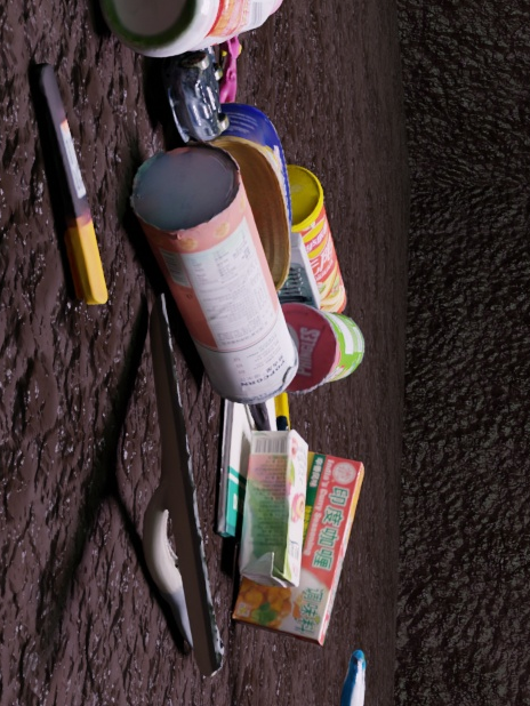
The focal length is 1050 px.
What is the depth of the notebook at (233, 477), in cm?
93.4
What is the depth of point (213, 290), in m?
0.67
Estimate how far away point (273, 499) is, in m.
0.85
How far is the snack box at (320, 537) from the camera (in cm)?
90.0
